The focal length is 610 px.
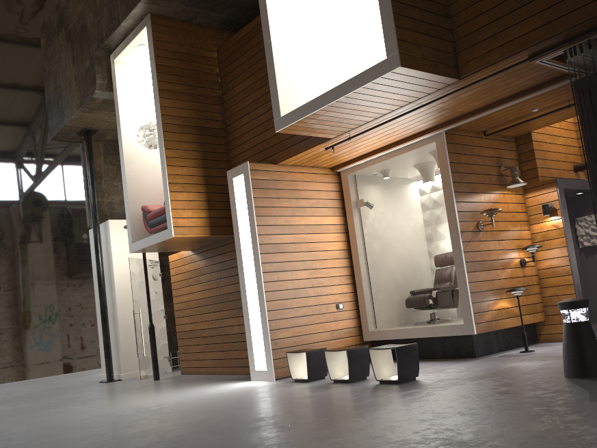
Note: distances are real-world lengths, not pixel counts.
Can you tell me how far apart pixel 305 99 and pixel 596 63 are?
326 centimetres

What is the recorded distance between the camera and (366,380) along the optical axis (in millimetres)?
6996

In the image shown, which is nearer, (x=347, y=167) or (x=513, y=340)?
(x=513, y=340)

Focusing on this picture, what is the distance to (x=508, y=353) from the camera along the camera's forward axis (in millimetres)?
8005

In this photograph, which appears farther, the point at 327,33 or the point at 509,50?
the point at 327,33

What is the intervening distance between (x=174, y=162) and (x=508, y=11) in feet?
17.0

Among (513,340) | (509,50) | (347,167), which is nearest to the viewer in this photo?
(509,50)

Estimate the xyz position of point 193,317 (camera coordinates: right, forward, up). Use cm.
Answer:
(-191, 1085, -168)

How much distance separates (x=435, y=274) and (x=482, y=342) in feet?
6.14

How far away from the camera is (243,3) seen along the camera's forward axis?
960 centimetres

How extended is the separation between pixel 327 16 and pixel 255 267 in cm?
350

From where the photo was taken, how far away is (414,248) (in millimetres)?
10230

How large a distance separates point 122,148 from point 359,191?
412 cm

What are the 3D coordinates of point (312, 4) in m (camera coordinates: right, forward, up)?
(0.18, 8.01, 2.85)

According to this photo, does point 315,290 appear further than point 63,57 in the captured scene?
No

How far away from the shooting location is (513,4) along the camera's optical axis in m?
5.97

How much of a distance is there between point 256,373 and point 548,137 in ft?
18.4

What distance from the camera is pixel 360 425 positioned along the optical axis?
4424 millimetres

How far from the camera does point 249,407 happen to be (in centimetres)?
599

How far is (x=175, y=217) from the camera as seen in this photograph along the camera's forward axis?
356 inches

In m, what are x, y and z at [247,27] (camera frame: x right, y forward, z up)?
(-0.79, 9.45, 3.03)

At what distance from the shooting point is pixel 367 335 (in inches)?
363

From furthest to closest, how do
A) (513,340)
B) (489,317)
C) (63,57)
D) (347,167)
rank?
(63,57) > (347,167) > (513,340) > (489,317)
